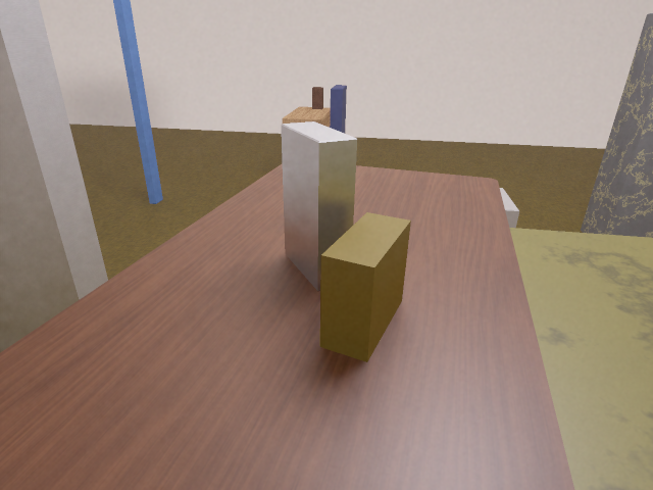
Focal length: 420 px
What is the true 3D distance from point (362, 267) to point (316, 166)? 3.1 inches.
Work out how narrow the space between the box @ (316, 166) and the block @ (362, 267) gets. 0.5 inches.
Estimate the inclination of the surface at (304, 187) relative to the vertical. 0 deg.
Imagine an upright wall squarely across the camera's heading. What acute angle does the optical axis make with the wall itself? 64 deg.
